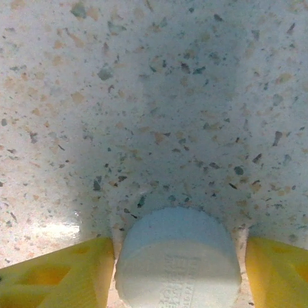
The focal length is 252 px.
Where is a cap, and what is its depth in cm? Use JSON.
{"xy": [178, 256], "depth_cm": 7.6}
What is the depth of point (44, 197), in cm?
8.8
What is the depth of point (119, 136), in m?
0.080
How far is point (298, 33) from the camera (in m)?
0.068
